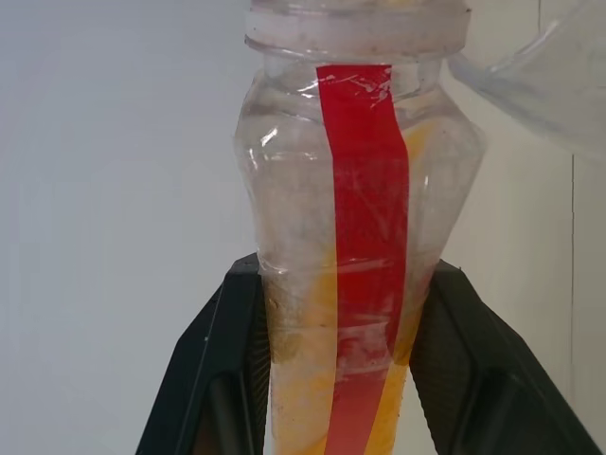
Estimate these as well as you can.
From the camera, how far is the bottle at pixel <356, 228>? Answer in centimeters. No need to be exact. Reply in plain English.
The distance from the camera to the bottle at pixel <356, 228> is 6 cm.

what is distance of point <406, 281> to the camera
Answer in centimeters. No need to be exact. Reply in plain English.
The estimated depth of point <406, 281> from the camera is 7 cm.

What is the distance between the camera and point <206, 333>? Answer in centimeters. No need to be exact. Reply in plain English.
The camera sees point <206, 333> at a depth of 6 cm.

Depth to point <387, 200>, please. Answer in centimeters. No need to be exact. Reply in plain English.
Measured from the camera, point <387, 200> is 6 cm away.

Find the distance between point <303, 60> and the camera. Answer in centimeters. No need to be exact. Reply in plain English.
The depth at point <303, 60> is 7 cm.

